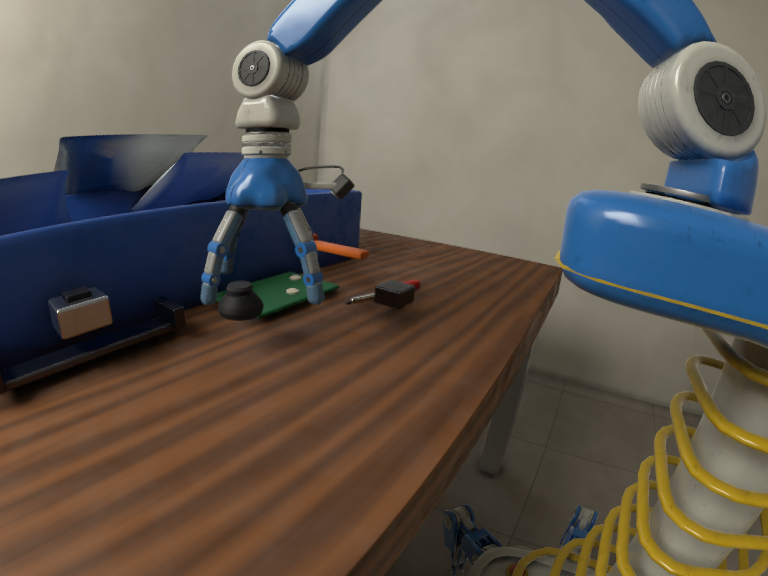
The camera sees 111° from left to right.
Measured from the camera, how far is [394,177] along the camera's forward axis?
2.165 meters

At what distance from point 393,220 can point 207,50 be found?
136.3cm

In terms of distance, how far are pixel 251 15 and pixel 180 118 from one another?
2.299 feet

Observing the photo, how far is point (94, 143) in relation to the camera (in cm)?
74.4

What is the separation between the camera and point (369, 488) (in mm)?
288

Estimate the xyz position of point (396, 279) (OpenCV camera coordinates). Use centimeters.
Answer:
(2.7, -1.8, 84.5)

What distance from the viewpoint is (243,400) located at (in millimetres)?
386

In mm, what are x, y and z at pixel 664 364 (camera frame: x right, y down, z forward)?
(1394, 380, 1603)

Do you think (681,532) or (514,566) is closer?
(681,532)

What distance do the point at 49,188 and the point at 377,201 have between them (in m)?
1.835

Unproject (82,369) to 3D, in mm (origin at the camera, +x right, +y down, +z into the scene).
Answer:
(-374, 101, 385)

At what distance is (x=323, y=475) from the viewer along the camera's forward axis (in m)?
0.298

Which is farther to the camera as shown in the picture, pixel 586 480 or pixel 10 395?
pixel 586 480

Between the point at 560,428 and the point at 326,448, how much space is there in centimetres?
150.0

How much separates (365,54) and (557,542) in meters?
2.499

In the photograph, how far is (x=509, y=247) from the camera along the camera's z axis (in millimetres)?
1920

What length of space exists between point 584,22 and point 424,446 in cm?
200.0

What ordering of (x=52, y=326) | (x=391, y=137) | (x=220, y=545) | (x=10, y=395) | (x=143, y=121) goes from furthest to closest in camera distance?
(x=391, y=137)
(x=143, y=121)
(x=52, y=326)
(x=10, y=395)
(x=220, y=545)

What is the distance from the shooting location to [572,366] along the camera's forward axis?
187.2 cm

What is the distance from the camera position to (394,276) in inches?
34.10

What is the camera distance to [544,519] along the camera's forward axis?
40.92 inches

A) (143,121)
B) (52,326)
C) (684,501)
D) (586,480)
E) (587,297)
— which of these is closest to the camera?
(684,501)
